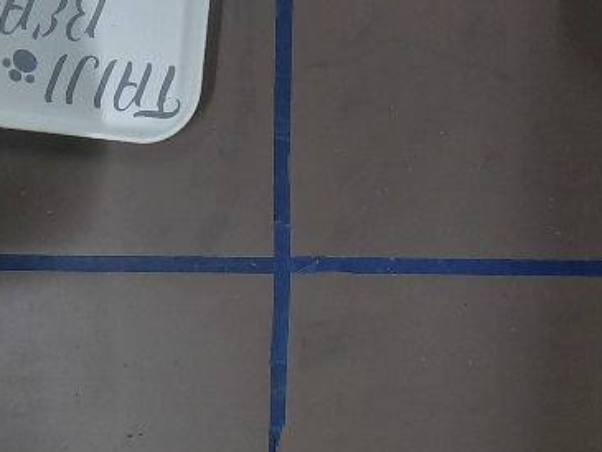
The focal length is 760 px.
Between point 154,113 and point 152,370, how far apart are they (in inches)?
6.25

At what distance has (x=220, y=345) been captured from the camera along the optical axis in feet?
1.544

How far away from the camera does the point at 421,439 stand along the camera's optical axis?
1.581 feet

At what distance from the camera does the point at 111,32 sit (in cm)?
45.2

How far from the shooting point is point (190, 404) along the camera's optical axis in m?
0.472

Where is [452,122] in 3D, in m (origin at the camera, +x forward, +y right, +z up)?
(0.469, 0.091, 0.062)

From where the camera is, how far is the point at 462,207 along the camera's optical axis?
473 mm

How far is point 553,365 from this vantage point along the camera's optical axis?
48.3 cm

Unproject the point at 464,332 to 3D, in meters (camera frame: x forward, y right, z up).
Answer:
(0.479, 0.101, -0.066)

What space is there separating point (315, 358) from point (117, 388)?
0.125 meters

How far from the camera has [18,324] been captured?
0.461 metres

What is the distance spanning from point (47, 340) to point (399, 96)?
263 millimetres

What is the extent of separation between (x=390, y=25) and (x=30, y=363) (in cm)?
30.1

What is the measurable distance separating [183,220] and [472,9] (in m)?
0.213

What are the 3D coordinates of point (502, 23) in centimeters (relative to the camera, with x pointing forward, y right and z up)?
(46.7, 11.9, 12.0)

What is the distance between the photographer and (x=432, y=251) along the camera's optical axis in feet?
1.555

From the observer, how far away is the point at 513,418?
48.4cm

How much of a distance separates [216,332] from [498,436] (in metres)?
0.190
